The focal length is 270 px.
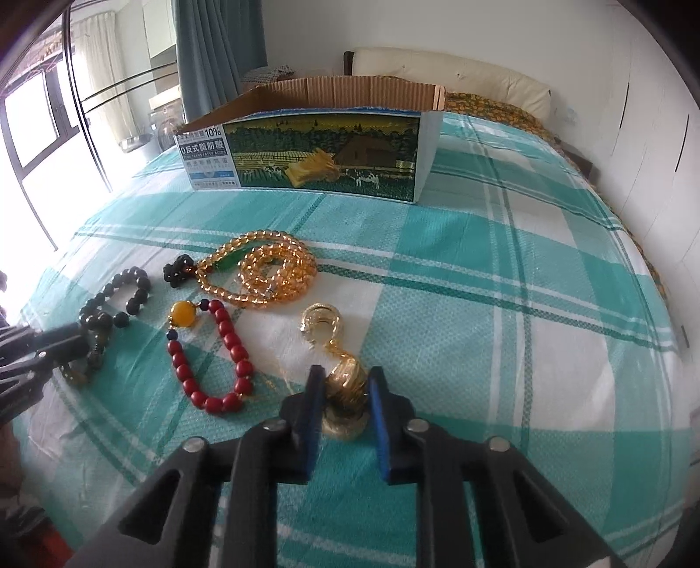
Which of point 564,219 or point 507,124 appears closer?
point 564,219

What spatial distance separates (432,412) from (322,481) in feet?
0.195

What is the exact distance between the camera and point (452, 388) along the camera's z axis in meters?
0.121

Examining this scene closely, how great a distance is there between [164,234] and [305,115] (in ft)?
0.583

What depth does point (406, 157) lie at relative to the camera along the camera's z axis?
0.613 feet

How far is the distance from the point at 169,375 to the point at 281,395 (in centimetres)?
7.3

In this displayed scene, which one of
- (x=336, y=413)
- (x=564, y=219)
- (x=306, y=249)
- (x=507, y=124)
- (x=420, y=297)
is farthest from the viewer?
(x=507, y=124)

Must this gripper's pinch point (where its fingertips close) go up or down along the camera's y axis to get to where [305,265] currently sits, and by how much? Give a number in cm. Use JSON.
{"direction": "up", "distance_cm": 6.0}

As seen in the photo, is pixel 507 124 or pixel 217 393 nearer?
pixel 217 393

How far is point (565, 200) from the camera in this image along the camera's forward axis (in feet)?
0.769

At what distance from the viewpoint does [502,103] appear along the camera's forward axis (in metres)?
1.339

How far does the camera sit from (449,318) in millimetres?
147

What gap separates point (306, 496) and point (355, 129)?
0.773 feet

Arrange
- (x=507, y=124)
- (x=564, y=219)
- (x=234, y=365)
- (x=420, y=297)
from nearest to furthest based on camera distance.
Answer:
(x=234, y=365), (x=420, y=297), (x=564, y=219), (x=507, y=124)

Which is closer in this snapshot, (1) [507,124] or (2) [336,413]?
(2) [336,413]

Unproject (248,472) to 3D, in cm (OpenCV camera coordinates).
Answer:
(-2.4, 4.3, 5.5)

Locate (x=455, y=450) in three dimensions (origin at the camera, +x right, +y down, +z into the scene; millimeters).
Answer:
(31, 41, 63)

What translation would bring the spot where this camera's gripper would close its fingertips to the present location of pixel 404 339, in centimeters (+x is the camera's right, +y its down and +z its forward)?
(3.1, -1.7, 1.1)

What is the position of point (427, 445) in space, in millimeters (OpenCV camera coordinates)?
(23, 40, 65)

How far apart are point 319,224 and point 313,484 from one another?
0.179 m

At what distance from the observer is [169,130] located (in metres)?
1.643

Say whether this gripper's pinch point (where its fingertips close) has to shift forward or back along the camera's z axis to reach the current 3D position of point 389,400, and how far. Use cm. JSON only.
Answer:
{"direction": "back", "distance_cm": 3.7}

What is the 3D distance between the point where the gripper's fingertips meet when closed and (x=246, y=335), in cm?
6.3

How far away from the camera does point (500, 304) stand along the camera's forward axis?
150 millimetres

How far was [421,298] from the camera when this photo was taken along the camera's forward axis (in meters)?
0.156

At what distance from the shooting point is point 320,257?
183 mm

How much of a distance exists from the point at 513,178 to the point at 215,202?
1.148 ft
